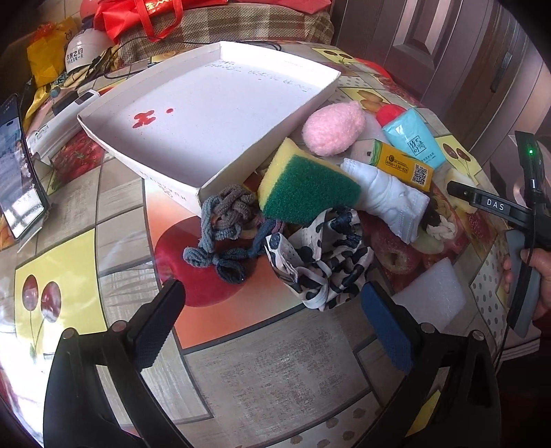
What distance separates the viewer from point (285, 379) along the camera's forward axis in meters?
0.110

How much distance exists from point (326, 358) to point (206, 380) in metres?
0.081

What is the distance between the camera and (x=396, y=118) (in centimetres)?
19.1

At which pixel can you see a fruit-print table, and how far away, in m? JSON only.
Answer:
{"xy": [269, 362], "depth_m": 0.115}

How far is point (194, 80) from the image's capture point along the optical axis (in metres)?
0.264

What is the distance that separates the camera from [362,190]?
0.152 meters

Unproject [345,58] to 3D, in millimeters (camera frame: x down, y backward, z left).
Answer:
(-454, -421, -197)

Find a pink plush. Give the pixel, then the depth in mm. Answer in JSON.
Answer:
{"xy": [334, 133], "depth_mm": 171}

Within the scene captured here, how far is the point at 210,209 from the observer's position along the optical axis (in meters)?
0.120

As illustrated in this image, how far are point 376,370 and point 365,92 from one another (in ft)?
1.404

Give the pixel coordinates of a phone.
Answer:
[17, 165]

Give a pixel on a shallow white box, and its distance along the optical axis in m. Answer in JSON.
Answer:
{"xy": [214, 114], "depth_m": 0.219}

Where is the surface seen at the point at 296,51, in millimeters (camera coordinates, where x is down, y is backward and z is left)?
(-444, -403, -61)

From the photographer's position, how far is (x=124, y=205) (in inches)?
6.11

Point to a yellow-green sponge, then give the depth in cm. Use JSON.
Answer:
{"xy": [303, 186], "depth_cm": 11.6}

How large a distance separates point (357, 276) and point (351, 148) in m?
0.129

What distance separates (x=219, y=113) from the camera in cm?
22.0

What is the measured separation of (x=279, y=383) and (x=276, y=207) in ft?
0.367

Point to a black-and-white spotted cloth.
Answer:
(327, 262)

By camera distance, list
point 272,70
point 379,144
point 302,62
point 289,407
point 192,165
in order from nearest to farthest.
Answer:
1. point 289,407
2. point 379,144
3. point 192,165
4. point 302,62
5. point 272,70

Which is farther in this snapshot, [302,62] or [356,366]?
[302,62]

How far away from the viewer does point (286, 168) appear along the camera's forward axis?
11.0 cm

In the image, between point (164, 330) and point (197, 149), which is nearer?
point (164, 330)
